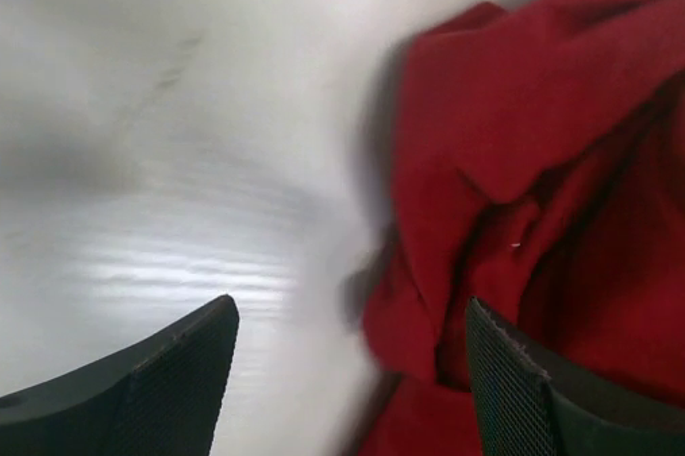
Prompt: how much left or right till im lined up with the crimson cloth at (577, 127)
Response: Right 9.8 cm

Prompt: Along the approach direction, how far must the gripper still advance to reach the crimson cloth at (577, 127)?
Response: ~10.9 cm

